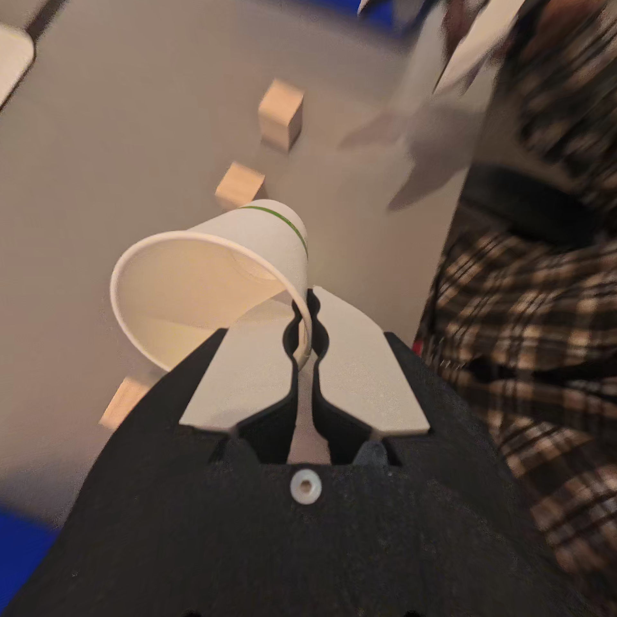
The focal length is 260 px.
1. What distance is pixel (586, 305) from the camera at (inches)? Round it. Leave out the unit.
11
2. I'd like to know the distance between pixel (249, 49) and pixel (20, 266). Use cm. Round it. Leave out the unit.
39
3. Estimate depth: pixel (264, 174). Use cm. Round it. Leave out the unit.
32
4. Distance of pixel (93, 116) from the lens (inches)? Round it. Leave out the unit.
13
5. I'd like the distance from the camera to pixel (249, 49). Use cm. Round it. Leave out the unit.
35
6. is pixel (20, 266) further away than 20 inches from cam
no
